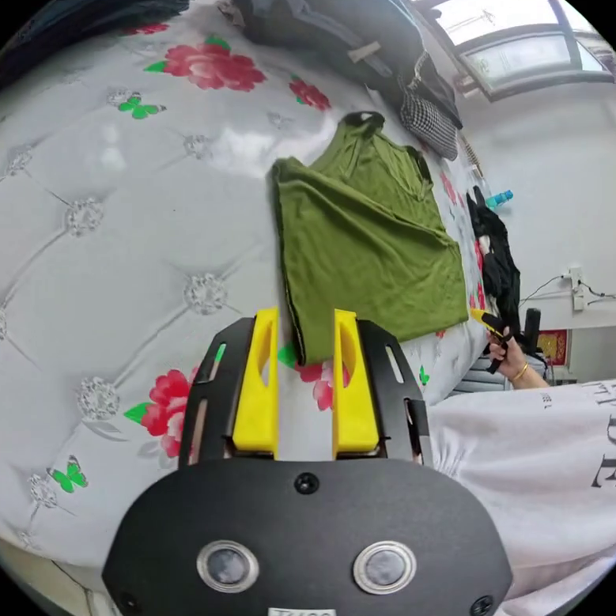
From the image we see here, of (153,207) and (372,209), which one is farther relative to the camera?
(372,209)

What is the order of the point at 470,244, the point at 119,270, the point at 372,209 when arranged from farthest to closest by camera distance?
1. the point at 470,244
2. the point at 372,209
3. the point at 119,270

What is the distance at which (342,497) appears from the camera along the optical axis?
0.042 meters

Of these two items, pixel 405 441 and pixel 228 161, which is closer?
pixel 405 441

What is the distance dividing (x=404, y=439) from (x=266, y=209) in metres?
0.215

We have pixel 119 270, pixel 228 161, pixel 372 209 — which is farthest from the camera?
pixel 372 209

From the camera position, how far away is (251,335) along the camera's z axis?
0.327 feet

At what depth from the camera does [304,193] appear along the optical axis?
0.226 m

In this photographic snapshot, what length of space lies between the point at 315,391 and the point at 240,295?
0.393ft

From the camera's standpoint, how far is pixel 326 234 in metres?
0.241

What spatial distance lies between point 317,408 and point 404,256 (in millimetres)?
256

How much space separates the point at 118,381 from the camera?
0.402 ft

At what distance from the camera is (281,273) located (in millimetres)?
211

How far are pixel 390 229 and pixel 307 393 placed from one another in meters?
0.256

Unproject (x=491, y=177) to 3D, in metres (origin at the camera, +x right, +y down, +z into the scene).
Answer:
(1.451, -1.047, 1.229)

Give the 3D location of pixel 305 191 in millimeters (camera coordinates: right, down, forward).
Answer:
(-3, -127, 225)

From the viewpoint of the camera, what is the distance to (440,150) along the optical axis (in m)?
0.582

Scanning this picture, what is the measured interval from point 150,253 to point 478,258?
1003 millimetres

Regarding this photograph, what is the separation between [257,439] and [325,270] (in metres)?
0.193

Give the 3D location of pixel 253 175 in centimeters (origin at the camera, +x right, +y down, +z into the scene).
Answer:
(-5.6, -13.5, 20.2)

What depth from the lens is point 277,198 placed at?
21.6 centimetres

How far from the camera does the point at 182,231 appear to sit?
0.527 ft

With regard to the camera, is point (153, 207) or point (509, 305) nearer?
point (153, 207)
